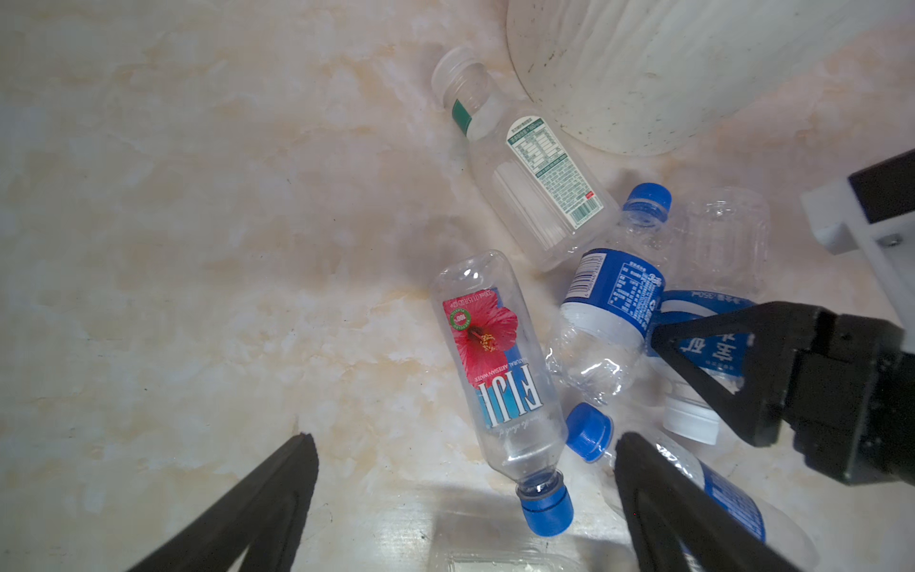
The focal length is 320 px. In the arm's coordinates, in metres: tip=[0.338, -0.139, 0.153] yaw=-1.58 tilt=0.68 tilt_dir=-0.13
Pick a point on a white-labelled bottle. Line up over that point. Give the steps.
White-labelled bottle: pixel (595, 348)
Spot straight below the gripper: (440, 390)
Error right in the picture: about 0.092 m
Error up in the picture: about 0.028 m
Picture right, in the arm's axes = (cos(yaw), sin(yaw)) = (cos(-1.58), sin(-1.58)) = (-0.009, -1.000)
Picture up, in the arm's axes = (-sin(yaw), cos(yaw)) = (1.000, -0.009)
Move = error right * picture right + error up * picture up = 0.092 * (-0.009, -1.000) + 0.028 * (1.000, -0.009) = (0.027, -0.092) m
Target = tip + move = (0.338, -0.139) + (0.027, -0.092) = (0.365, -0.231) m
Distance to move = sqrt(0.027^2 + (-0.092)^2) = 0.096 m
Lined up before the move (within 0.02 m)? 0.096 >= 0.02, so no
